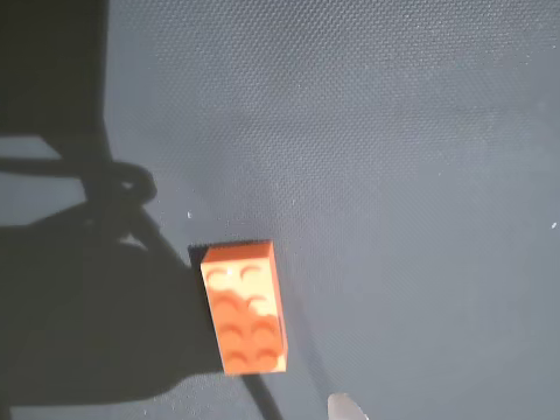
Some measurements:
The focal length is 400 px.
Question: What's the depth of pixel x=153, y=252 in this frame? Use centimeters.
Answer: 10.6 centimeters

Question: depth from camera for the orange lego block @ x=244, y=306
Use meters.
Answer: 0.099 meters

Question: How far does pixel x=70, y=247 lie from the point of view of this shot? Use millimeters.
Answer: 105 millimeters

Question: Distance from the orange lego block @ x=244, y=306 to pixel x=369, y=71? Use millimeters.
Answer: 63 millimeters

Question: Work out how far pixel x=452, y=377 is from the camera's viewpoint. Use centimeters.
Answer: 11.8 centimeters

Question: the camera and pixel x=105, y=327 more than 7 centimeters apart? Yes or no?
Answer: yes

